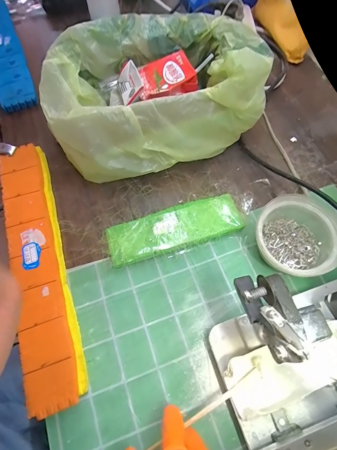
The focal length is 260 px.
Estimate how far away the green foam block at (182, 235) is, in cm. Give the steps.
Endpoints: (108, 249), (237, 208)
Real size ≈ 18.3 cm
Apparent size = √((237 - 108)² + (249 - 208)²) = 135 px
Depth = focal length × real size / apparent size = 260 × 18.3 / 135 = 35.2 cm
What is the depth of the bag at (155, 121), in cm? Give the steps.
Endpoints: (39, 98), (265, 98)
Real size ≈ 33.1 cm
Apparent size = 265 - 39 = 226 px
Depth = focal length × real size / apparent size = 260 × 33.1 / 226 = 38.1 cm
